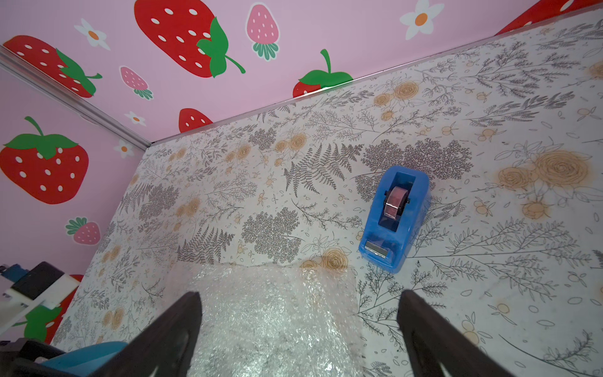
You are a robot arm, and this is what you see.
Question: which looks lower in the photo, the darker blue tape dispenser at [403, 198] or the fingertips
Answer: The fingertips.

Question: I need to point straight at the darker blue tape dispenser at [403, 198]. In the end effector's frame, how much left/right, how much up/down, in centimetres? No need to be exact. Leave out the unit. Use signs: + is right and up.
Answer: [+12, -4]

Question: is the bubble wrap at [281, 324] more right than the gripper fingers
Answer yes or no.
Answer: No.

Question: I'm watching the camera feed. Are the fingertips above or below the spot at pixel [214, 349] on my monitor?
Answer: Above.

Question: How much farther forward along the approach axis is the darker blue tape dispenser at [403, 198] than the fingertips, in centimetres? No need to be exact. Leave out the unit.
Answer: 15

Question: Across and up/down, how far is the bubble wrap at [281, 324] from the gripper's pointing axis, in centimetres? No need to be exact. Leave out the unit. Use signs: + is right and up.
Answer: [-2, -21]

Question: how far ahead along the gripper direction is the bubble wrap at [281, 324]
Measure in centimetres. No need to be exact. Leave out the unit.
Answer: 12

